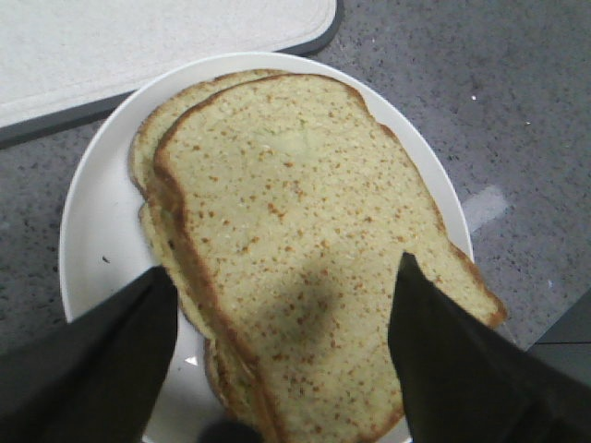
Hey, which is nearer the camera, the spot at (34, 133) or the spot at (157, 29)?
the spot at (34, 133)
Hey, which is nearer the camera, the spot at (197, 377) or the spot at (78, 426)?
the spot at (78, 426)
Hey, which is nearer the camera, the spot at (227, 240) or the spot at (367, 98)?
the spot at (227, 240)
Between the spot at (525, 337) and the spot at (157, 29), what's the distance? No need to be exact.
~25 cm
